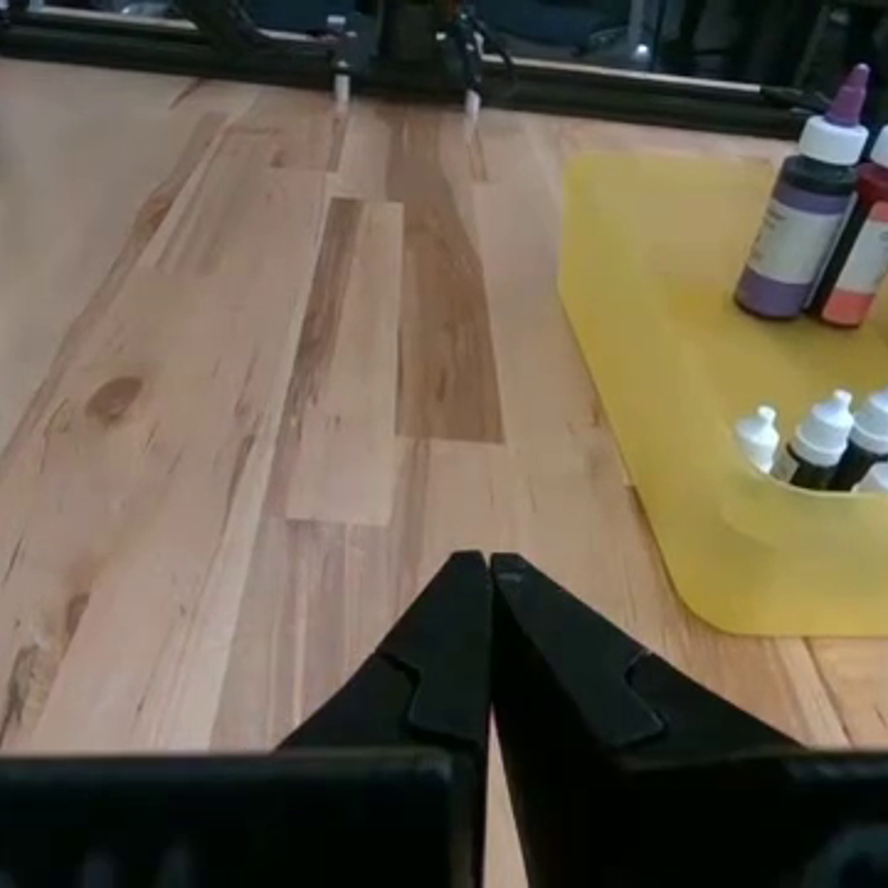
Mirror this picture across its horizontal midline: is the translucent yellow tray at (795, 563) now left or right of centre? Answer: right
Of the left or right border of the picture, which does the purple cap at (852, 94) sit nearer to? Answer: right
